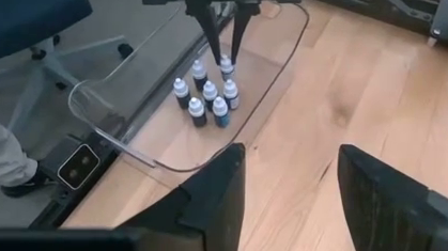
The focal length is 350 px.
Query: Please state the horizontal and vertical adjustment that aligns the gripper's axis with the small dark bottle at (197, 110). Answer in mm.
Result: 86 to the left; 95 down
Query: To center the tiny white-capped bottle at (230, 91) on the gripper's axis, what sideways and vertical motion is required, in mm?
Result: 47 to the left; 77 down
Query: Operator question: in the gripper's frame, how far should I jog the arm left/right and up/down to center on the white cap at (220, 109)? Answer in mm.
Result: 58 to the left; 93 down
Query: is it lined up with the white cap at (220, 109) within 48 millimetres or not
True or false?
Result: false
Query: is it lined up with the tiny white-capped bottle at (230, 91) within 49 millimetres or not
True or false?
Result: false
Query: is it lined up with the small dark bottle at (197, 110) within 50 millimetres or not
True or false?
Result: false
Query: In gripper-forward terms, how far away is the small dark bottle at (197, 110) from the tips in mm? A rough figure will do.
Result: 299
